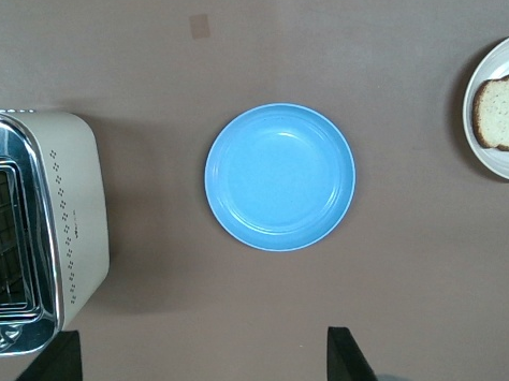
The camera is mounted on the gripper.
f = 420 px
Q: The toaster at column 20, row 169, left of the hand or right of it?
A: left
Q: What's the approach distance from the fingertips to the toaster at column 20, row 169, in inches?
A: 9.2 in
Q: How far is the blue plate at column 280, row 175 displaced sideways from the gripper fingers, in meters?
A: right: 0.074 m
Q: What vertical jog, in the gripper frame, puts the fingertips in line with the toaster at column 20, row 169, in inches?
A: up: 2.0 in
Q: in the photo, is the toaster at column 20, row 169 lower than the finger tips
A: no
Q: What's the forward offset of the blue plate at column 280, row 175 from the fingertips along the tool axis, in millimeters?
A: 407 mm
